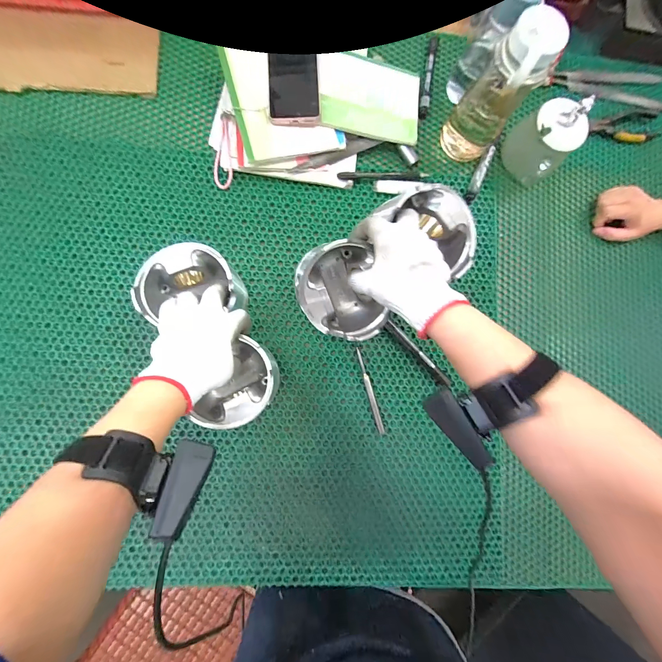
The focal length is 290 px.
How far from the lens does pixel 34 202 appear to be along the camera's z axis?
42.7cm

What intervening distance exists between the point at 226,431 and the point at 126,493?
0.718 ft

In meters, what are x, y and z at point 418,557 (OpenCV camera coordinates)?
(0.128, 0.331, 0.428)

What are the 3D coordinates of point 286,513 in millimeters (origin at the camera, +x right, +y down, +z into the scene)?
(-64, 260, 419)

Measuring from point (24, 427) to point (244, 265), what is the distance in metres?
0.37

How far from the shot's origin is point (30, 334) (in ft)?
1.35

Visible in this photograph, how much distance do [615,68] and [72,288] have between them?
38.07 inches

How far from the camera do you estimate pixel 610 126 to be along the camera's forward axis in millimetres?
497

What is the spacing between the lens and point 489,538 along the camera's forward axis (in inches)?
17.24

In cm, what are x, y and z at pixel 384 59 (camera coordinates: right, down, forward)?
(8.9, -45.4, 49.0)

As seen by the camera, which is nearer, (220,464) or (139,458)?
(139,458)

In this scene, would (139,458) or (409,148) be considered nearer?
(139,458)

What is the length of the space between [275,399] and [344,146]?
0.40 meters

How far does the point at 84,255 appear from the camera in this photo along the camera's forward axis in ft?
1.40

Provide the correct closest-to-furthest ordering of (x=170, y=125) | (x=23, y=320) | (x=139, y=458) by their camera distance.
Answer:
(x=139, y=458) → (x=23, y=320) → (x=170, y=125)

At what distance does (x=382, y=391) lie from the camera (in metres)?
0.45

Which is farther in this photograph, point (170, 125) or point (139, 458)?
point (170, 125)

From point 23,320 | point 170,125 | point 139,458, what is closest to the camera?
point 139,458

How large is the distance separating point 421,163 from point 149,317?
47.0 centimetres

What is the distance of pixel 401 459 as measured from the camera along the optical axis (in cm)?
43.8

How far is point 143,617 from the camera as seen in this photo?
2.064ft

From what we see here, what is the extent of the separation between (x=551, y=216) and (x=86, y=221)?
74.0cm

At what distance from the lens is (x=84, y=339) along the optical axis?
16.45 inches
